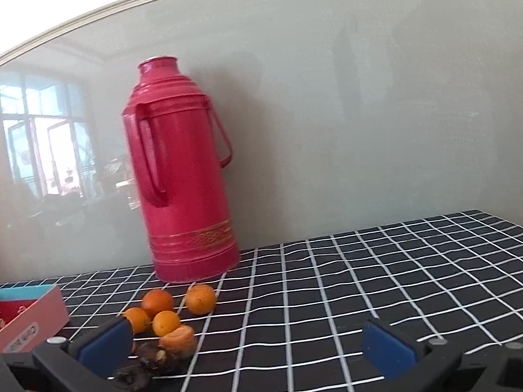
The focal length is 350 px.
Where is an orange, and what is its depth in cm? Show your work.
Position in the image: (200, 299)
Endpoints: (184, 299), (216, 299)
Size in the image = 216 − 184 = 32 px
Actual size ≈ 3.8 cm
Distance = focal length × actual size / size in the image = 350 × 3.8 / 32 = 41.6 cm
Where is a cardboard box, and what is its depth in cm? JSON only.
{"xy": [29, 314], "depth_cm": 35.8}
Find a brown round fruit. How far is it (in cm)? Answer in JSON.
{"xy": [155, 301], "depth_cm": 40.9}
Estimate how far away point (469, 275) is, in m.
0.364
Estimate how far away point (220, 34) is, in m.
0.578
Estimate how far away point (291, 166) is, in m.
0.627
